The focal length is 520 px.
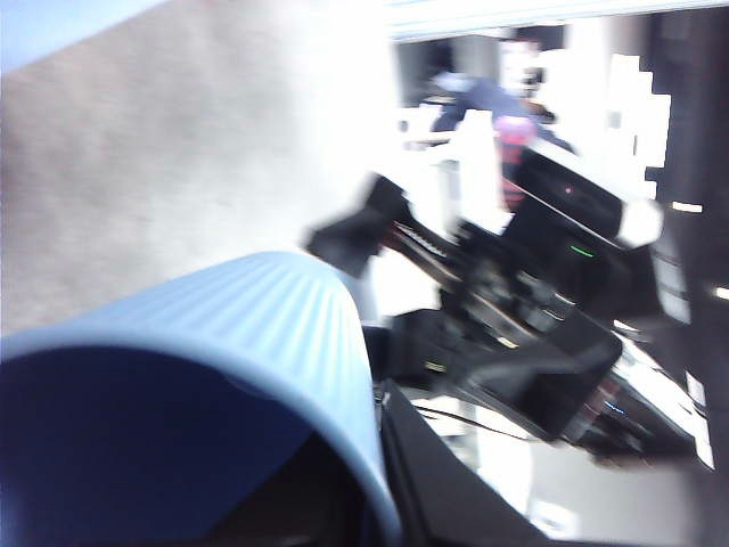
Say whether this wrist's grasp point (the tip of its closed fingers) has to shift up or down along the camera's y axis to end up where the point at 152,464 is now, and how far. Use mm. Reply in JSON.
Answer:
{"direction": "down", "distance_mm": 23}

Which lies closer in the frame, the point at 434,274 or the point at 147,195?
the point at 147,195

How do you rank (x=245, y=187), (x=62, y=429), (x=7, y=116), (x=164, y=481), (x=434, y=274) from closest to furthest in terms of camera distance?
(x=62, y=429)
(x=164, y=481)
(x=7, y=116)
(x=434, y=274)
(x=245, y=187)

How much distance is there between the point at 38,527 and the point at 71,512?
0.036ft

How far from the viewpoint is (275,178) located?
439 millimetres

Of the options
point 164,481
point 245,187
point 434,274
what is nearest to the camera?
point 164,481

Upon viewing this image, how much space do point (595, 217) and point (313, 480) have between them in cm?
21.2

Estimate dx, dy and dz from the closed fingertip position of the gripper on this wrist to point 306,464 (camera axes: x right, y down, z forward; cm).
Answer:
(-1.2, 0.2, -3.8)

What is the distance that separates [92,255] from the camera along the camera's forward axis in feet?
0.853

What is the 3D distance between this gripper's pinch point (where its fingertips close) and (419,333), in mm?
375

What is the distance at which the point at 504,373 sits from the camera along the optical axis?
0.844ft

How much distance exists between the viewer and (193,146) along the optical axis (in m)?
0.333

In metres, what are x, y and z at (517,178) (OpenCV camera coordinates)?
(0.075, -0.050, 0.269)

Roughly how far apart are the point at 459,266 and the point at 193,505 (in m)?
0.218

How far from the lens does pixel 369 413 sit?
9.7 centimetres

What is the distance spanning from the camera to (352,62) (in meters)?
0.613

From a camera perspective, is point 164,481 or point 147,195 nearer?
point 164,481

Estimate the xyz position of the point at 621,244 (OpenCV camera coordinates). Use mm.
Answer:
(116, -14, 243)

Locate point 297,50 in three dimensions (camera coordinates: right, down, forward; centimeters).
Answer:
(-6.9, -20.5, 47.6)

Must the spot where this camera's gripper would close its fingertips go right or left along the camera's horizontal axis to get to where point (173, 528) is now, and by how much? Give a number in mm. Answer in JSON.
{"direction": "left", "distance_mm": 53}

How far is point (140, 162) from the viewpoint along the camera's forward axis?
29.0 centimetres

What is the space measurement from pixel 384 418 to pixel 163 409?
82mm

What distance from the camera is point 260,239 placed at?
1.359 feet

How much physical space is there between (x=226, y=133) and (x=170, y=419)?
26.2cm

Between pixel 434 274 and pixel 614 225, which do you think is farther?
pixel 434 274

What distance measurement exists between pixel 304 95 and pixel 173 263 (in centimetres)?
24.5

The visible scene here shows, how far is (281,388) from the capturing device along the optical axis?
0.079 meters
